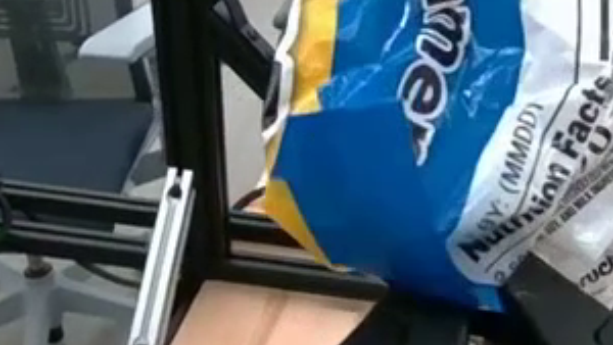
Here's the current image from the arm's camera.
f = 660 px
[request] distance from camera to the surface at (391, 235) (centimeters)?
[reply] Somewhere near 8.4 cm.
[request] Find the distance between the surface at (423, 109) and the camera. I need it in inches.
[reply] Roughly 3.2 in.
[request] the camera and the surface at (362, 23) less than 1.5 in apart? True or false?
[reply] false
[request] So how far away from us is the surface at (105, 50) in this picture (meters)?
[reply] Roughly 1.210 m.
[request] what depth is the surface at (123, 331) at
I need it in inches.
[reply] I'd estimate 66.4 in.
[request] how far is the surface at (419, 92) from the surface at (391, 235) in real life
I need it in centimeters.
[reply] Around 1.8 cm.
